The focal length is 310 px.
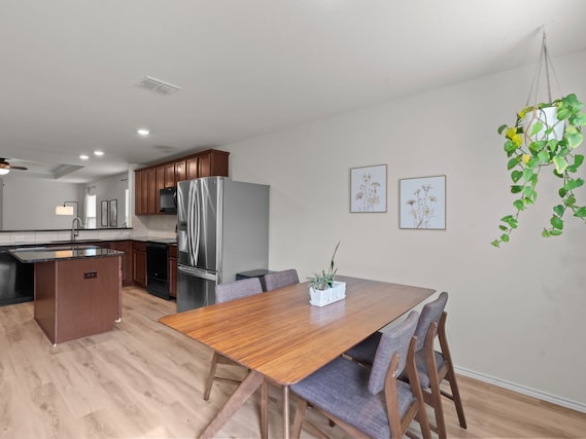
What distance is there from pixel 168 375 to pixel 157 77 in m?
2.44

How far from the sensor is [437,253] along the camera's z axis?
2.71m

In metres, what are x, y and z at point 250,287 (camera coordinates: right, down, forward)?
(-0.32, 0.50, 2.25)

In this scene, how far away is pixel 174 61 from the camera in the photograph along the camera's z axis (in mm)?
2195

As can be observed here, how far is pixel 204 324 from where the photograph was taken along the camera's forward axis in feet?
5.05

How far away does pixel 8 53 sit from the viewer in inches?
79.9

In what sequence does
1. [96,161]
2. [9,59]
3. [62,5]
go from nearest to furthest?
[62,5], [9,59], [96,161]

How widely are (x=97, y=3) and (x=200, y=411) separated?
253cm

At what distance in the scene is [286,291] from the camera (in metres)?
2.29

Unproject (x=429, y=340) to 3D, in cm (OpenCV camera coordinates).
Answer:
(71, 63, 162)

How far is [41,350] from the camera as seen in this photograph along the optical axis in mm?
2858

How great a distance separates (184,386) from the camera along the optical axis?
2.33 m

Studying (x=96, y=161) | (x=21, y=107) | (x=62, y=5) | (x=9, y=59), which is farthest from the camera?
(x=96, y=161)

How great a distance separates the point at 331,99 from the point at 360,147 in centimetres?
59

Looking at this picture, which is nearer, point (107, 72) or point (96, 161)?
point (107, 72)

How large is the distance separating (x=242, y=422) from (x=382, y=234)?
1.99m

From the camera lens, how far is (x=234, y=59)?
86.1 inches

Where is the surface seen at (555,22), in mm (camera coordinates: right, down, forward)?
(1537, -1161, 1859)

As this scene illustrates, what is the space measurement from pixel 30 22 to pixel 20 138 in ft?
11.1

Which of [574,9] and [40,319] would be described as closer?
[574,9]

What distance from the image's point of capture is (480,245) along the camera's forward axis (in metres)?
2.52

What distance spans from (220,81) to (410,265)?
2327mm

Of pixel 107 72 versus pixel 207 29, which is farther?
pixel 107 72
